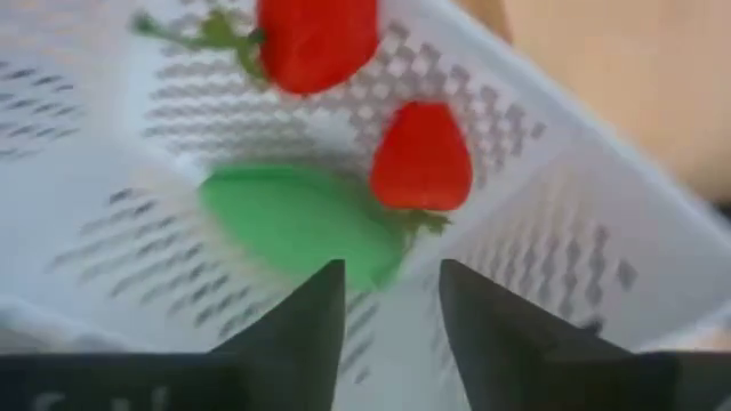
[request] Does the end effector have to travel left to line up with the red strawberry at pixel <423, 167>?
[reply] nope
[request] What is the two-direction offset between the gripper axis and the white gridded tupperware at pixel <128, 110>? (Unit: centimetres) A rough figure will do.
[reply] It's 11 centimetres to the left and 4 centimetres up in the gripper's frame.
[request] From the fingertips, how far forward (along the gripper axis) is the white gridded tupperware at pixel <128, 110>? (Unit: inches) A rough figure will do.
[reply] 3 inches.
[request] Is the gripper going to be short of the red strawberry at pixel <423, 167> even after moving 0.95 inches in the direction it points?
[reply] yep
